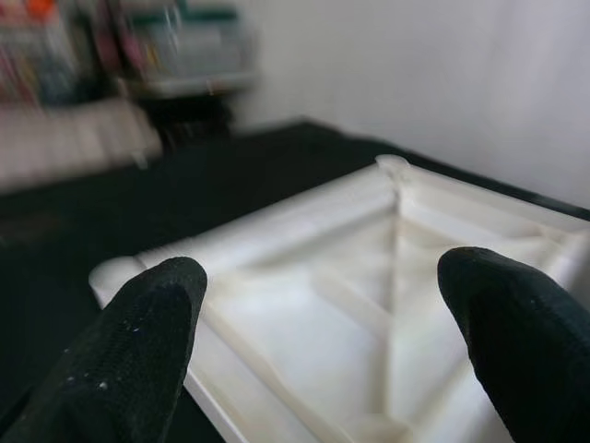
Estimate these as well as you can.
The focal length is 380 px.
| pixel (157, 374) camera range | 3 inches |
| pixel (451, 286) range from camera | 4 inches |
| pixel (446, 276) z-depth | 4 inches |
| distance camera to pixel (474, 288) | 3 inches |
| pixel (138, 294) camera range | 3 inches |
| pixel (157, 374) to pixel (542, 418) dist | 3 inches |
